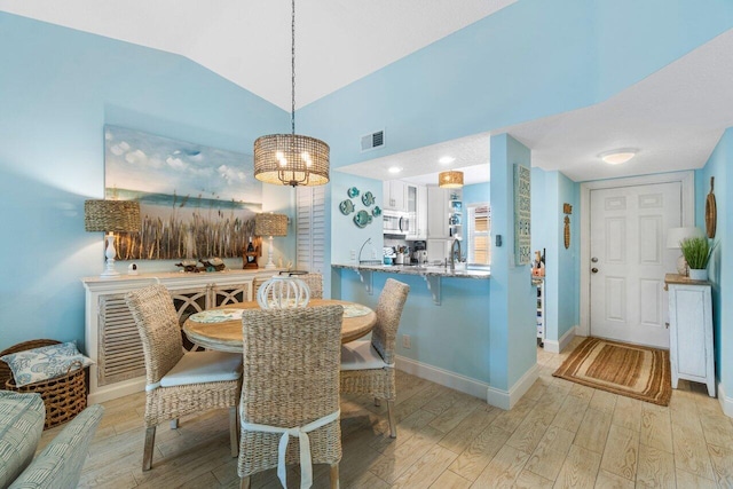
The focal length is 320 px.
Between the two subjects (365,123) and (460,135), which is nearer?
(460,135)

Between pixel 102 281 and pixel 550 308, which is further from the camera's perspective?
pixel 550 308

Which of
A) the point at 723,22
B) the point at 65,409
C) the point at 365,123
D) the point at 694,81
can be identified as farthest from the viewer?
the point at 365,123

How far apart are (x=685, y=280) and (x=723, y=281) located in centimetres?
57

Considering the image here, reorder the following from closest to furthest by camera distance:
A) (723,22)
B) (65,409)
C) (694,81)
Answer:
(723,22)
(694,81)
(65,409)

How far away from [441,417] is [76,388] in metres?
2.73

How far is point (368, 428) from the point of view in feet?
7.35

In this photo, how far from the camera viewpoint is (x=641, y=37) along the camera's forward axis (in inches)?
69.0

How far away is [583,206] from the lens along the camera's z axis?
14.4 ft

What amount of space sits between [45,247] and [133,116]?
54.4 inches

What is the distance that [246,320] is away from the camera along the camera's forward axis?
53.4 inches

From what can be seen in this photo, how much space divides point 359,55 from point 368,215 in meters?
1.82

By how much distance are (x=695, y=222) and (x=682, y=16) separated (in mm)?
3069

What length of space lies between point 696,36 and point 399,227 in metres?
3.97

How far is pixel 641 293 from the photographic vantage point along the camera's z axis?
4.05 m

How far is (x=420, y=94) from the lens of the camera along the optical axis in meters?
2.92

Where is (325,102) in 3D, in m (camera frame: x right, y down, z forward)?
(-0.49, -1.71, 3.87)

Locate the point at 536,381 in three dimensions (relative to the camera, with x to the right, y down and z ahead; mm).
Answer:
(1602, 1295, 3021)

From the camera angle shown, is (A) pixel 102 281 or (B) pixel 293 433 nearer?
(B) pixel 293 433

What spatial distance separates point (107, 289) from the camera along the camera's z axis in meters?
2.61

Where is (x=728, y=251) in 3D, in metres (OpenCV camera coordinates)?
(2.72, 0.05, 2.41)

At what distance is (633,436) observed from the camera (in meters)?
2.15

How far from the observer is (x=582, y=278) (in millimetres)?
4410
